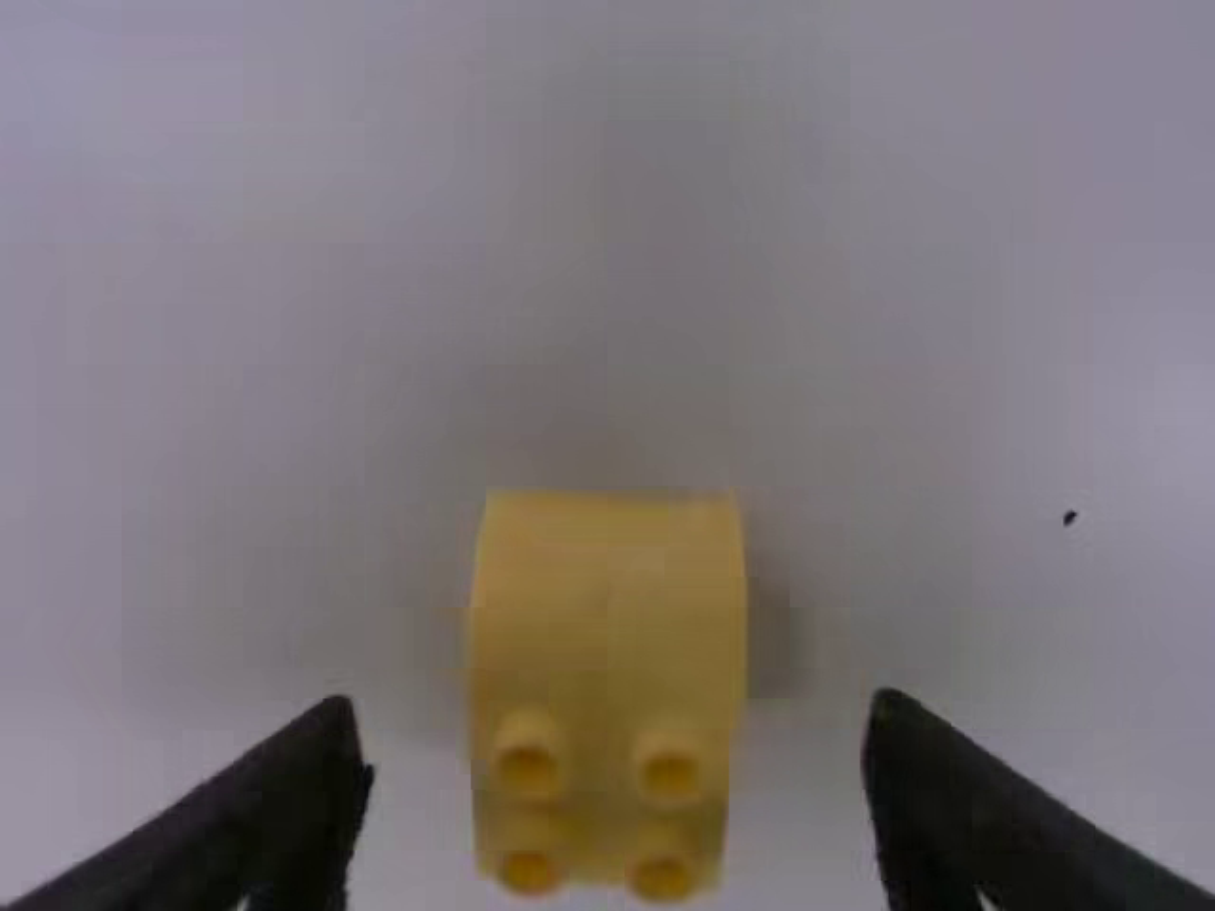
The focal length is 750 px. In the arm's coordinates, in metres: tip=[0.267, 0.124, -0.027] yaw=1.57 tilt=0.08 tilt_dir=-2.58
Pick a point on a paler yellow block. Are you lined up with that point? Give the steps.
Paler yellow block: at (610, 598)
Where the gripper would land: (615, 737)
Error right in the picture ≈ 0.000 m
Error up in the picture ≈ 0.023 m
Picture right, in the arm's axes = (cos(yaw), sin(yaw)) = (cos(1.57), sin(1.57)) = (0.001, 1.000)
Picture up, in the arm's axes = (-sin(yaw), cos(yaw)) = (-1.000, 0.001)
Move = error right × picture right + error up × picture up = 0.000 × (0.001, 1.000) + 0.023 × (-1.000, 0.001) = (-0.023, 0.000) m
New position = tip + move = (0.267, 0.124) + (-0.023, 0.000) = (0.244, 0.124) m
Length of the move = √((-0.023)² + 0.000²) = 0.023 m
Lined up (within 0.02 m)? 0.023 ≥ 0.02, so no
